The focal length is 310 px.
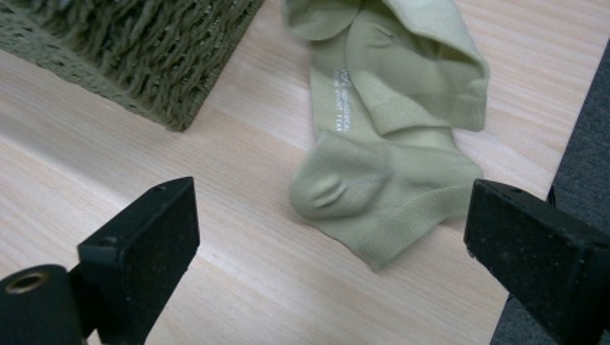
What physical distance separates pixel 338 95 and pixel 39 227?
198 mm

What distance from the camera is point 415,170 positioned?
0.163 metres

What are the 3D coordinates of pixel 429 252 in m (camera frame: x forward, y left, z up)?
(0.164, -0.066, -0.042)

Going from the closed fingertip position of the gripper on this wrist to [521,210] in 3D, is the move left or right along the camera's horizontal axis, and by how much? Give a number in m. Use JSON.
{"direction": "right", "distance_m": 0.043}

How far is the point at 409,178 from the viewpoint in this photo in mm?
163

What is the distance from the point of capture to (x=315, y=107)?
0.612 feet

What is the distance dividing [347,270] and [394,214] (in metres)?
0.039

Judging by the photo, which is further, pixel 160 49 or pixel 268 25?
pixel 268 25

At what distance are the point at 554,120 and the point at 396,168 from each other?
0.310 ft

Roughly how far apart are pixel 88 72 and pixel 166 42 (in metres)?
0.036

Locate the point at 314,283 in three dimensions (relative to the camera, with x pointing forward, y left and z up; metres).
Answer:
(0.166, -0.005, -0.059)

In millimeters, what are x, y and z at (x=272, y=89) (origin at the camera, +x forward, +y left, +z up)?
(192, 20, 51)

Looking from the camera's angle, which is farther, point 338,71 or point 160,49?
point 338,71

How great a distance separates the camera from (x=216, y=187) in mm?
182

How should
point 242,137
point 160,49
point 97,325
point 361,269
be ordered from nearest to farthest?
point 97,325, point 160,49, point 361,269, point 242,137

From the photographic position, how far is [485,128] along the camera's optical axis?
0.572 feet

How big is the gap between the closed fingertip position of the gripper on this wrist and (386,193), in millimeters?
64

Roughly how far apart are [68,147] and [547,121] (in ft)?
0.940

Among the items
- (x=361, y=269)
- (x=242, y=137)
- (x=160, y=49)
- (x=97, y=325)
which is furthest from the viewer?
(x=242, y=137)

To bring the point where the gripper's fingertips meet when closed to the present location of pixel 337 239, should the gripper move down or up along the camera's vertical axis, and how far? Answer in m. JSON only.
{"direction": "down", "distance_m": 0.030}

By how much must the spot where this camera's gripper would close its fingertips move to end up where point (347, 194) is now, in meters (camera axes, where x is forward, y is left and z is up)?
(0.047, -0.013, -0.005)

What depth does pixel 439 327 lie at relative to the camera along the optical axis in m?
0.156

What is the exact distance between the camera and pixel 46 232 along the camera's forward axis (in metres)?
0.188

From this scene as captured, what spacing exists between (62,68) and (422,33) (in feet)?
0.628

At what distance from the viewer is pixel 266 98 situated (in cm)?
19.1

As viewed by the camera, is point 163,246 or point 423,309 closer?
point 163,246

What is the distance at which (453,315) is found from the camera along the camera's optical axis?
15.6cm
